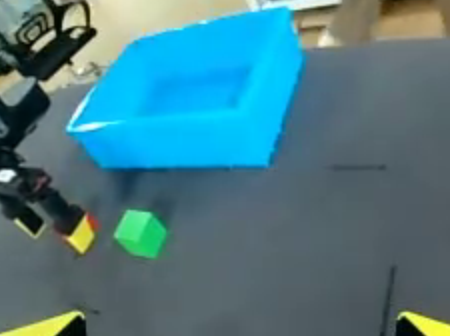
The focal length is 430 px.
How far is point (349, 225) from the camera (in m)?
0.315
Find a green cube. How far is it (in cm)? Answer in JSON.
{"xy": [141, 233], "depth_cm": 35.3}
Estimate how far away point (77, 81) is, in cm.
225.9
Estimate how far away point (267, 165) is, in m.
0.383
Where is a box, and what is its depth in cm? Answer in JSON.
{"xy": [193, 95], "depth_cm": 51.0}
